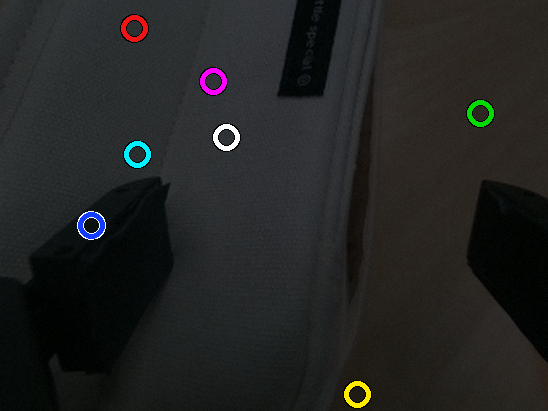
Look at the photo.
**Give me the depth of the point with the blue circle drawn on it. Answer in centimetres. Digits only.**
7.6

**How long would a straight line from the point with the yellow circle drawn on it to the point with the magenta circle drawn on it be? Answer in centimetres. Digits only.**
11.0

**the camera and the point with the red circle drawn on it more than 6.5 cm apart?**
yes

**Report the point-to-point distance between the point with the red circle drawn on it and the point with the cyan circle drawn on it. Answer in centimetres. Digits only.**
4.4

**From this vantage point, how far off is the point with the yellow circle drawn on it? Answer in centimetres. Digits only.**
10.8

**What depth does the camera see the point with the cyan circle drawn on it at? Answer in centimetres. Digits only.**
11.3

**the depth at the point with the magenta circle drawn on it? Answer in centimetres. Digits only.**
12.7

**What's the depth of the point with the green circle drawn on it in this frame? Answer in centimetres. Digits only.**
14.9

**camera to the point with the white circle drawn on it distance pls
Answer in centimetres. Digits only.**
11.6

